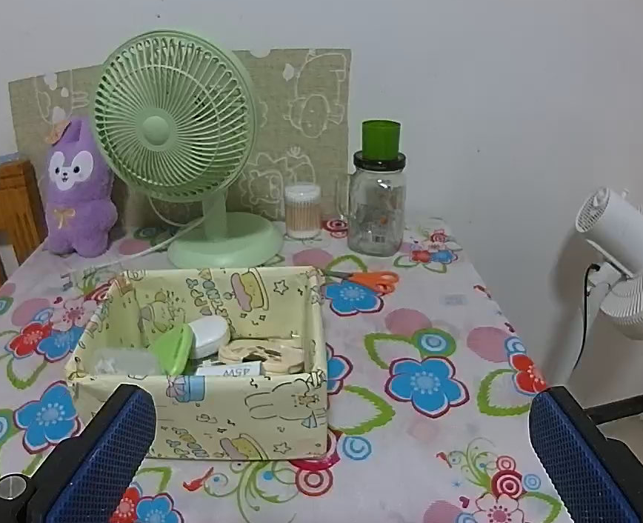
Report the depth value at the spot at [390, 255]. 65.9 cm
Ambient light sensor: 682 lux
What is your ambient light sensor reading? 682 lux.
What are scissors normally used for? They are used for cutting things like paper or fabric.
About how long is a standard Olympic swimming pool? 50 metres.
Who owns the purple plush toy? Can't tell from the photo.
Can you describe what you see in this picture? A table with a floral cloth holds a green fan, a purple plush toy, a glass jar, a container of cotton swabs, scissors and a patterned storage box with small items in it.
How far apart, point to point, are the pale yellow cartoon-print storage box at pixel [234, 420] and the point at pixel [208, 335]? 11.6 cm
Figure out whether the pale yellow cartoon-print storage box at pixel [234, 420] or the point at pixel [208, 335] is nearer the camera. The pale yellow cartoon-print storage box
